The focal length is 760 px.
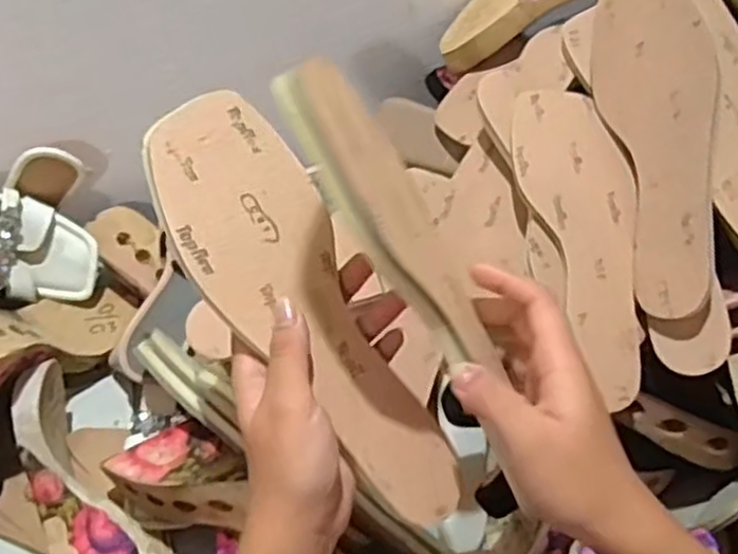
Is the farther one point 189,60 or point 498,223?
point 189,60

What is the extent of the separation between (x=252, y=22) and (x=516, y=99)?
0.797ft

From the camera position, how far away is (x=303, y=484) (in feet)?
1.088

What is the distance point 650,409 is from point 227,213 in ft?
1.148

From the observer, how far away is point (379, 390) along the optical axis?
38.3cm

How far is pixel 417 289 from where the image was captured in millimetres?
334

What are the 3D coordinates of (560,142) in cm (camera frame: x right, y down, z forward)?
(14.0, -9.9, 56.2)

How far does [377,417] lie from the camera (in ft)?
1.240

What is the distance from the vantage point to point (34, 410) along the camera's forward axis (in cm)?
59.7

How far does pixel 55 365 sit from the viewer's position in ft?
2.127

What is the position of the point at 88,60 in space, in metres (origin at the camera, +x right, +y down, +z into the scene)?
(-0.242, -0.186, 0.652)

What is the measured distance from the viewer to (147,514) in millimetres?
630

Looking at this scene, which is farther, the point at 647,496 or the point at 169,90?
the point at 169,90

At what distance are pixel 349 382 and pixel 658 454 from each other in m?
0.320

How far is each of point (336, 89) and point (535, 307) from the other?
137 millimetres

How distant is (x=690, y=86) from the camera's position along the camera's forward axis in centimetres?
51.9

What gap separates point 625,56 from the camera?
562mm

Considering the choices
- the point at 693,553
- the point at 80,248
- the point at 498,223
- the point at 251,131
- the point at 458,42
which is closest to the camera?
the point at 693,553

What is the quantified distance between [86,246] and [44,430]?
0.203 m

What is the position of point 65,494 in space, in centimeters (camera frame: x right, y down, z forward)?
(-23.4, 16.8, 58.5)

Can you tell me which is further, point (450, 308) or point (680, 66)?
point (680, 66)

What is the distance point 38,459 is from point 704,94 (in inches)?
21.70

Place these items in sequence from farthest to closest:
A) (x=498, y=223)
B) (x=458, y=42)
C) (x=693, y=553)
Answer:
(x=458, y=42) → (x=498, y=223) → (x=693, y=553)
